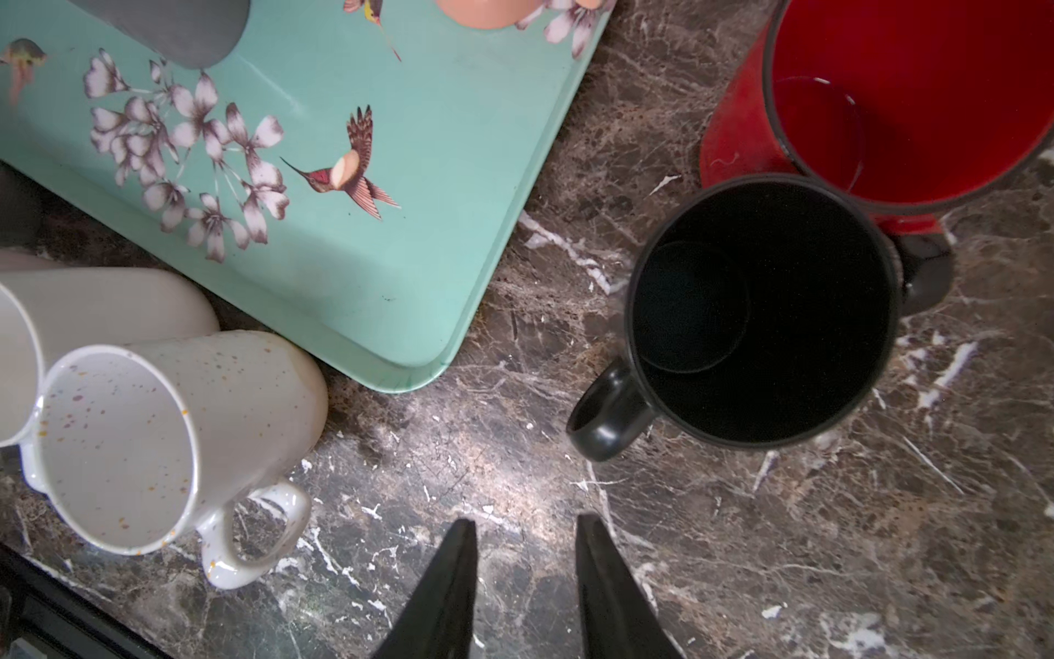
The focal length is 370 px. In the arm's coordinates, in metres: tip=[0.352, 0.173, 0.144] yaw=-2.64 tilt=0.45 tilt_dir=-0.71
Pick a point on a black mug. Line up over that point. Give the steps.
Black mug: pixel (763, 333)
Going straight down, the gripper lands at: (560, 404)
Error right in the picture ≈ 0.101 m
Error up in the picture ≈ 0.043 m
Picture right, in the arm's axes = (cos(yaw), sin(yaw)) = (cos(-2.64), sin(-2.64)) = (-0.877, -0.481)
Picture up, in the arm's axes = (-sin(yaw), cos(yaw)) = (0.481, -0.877)
Move = error right · picture right + error up · picture up = 0.101 · (-0.877, -0.481) + 0.043 · (0.481, -0.877) = (-0.068, -0.086) m
New position = tip + move = (0.352, 0.173) + (-0.068, -0.086) = (0.284, 0.087) m
Length of the move = √((-0.068)² + (-0.086)²) = 0.110 m
Lined up before moving (within 0.02 m)? 0.110 ≥ 0.02, so no
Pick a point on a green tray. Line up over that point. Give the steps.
Green tray: pixel (364, 286)
Going straight down, the gripper lands at: (560, 404)
Error right in the picture ≈ -0.124 m
Error up in the picture ≈ 0.067 m
Picture right, in the arm's axes = (cos(yaw), sin(yaw)) = (cos(-2.64), sin(-2.64)) = (-0.877, -0.481)
Picture up, in the arm's axes = (-sin(yaw), cos(yaw)) = (0.481, -0.877)
Move = error right · picture right + error up · picture up = -0.124 · (-0.877, -0.481) + 0.067 · (0.481, -0.877) = (0.141, 0.001) m
New position = tip + move = (0.352, 0.173) + (0.141, 0.001) = (0.493, 0.174) m
Length of the move = √(0.141² + 0.001²) = 0.141 m
Lined up before moving (within 0.02 m)? 0.141 ≥ 0.02, so no
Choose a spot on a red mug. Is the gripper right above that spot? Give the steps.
Red mug: pixel (895, 99)
Going straight down, the gripper lands at: (560, 404)
Error right in the picture ≈ 0.150 m
Error up in the picture ≈ 0.140 m
Picture right, in the arm's axes = (cos(yaw), sin(yaw)) = (cos(-2.64), sin(-2.64)) = (-0.877, -0.481)
Picture up, in the arm's axes = (-sin(yaw), cos(yaw)) = (0.481, -0.877)
Move = error right · picture right + error up · picture up = 0.150 · (-0.877, -0.481) + 0.140 · (0.481, -0.877) = (-0.064, -0.195) m
New position = tip + move = (0.352, 0.173) + (-0.064, -0.195) = (0.288, -0.022) m
Length of the move = √((-0.064)² + (-0.195)²) = 0.205 m
Lined up (within 0.02 m)? 0.205 ≥ 0.02, so no
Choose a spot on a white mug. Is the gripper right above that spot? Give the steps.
White mug: pixel (148, 415)
Going straight down, the gripper lands at: (560, 404)
Error right in the picture ≈ -0.229 m
Error up in the picture ≈ -0.001 m
Picture right, in the arm's axes = (cos(yaw), sin(yaw)) = (cos(-2.64), sin(-2.64)) = (-0.877, -0.481)
Picture up, in the arm's axes = (-sin(yaw), cos(yaw)) = (0.481, -0.877)
Move = error right · picture right + error up · picture up = -0.229 · (-0.877, -0.481) + (-0.001) · (0.481, -0.877) = (0.200, 0.111) m
New position = tip + move = (0.352, 0.173) + (0.200, 0.111) = (0.552, 0.284) m
Length of the move = √(0.200² + 0.111²) = 0.229 m
Lined up (within 0.02 m)? 0.229 ≥ 0.02, so no
